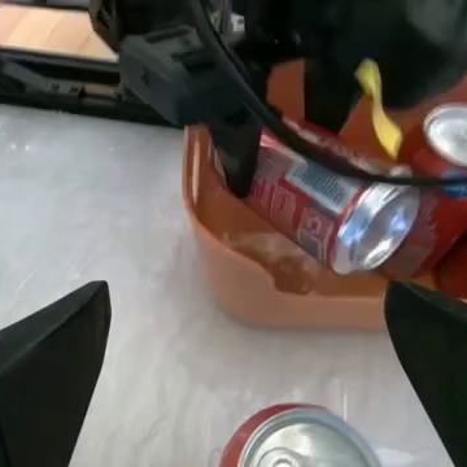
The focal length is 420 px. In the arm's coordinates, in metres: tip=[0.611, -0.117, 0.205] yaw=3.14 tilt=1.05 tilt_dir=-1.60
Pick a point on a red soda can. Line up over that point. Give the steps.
Red soda can: pixel (465, 142)
Spot straight below the gripper: (215, 464)
Gap right in the picture ≈ 0.143 m
Gap up in the picture ≈ 0.145 m
Picture right, in the arm's axes = (cos(yaw), sin(yaw)) = (cos(3.14), sin(3.14)) = (-1.000, 0.002)
Picture up, in the arm's axes = (-sin(yaw), cos(yaw)) = (-0.002, -1.000)
Move = gap right × picture right + gap up × picture up = 0.143 × (-1.000, 0.002) + 0.145 × (-0.002, -1.000) = (-0.143, -0.145) m
Target = tip + move = (0.611, -0.117) + (-0.143, -0.145) = (0.468, -0.262) m
Distance to move = √((-0.143)² + (-0.145)²) = 0.204 m
Lined up to begin with (within 0.02 m)? 0.204 ≥ 0.02, so no
